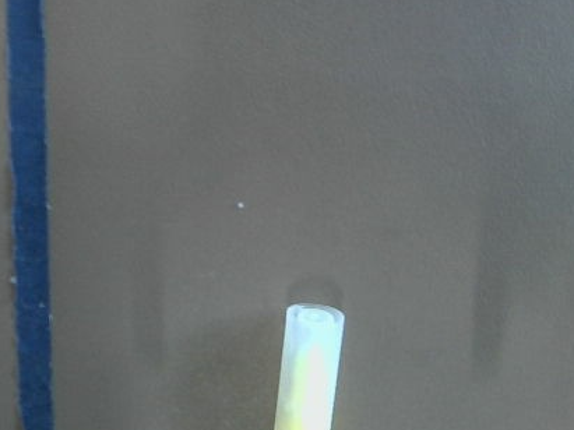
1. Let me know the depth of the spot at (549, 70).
Roughly 0.171 m.
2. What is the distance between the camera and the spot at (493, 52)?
The camera is 0.169 m from the spot at (493, 52).
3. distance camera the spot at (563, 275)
0.185 m or so.
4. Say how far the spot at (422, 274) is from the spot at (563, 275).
About 0.039 m apart.
